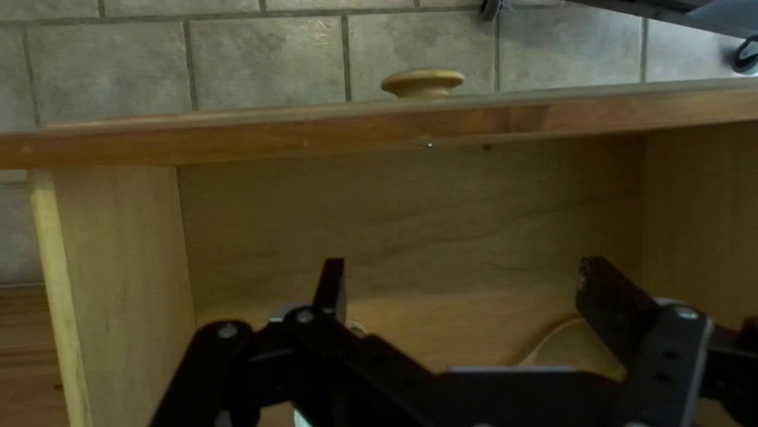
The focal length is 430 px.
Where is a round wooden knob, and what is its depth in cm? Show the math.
Position in the image: (424, 82)
Endpoints: (381, 84), (462, 82)
Apparent size = √((462 − 381)² + (84 − 82)²) = 81 px
Real size ≈ 4.2 cm
Depth = focal length × real size / apparent size = 430 × 4.2 / 81 = 22.3 cm
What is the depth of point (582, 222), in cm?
30.5
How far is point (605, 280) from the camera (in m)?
0.14
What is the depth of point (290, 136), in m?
0.16
